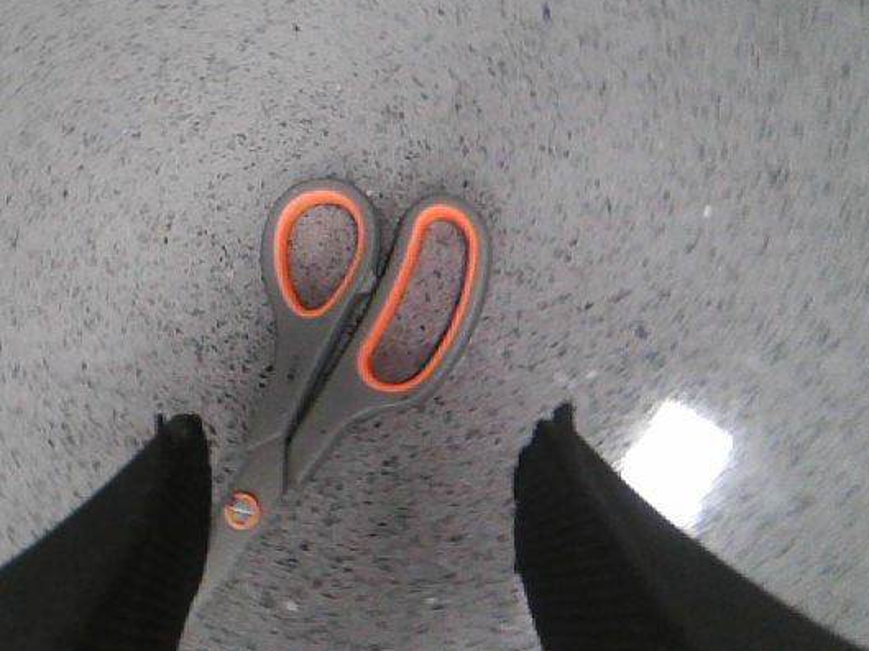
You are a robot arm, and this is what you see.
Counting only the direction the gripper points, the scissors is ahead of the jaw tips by 12.9 cm.
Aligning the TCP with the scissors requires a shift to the left.
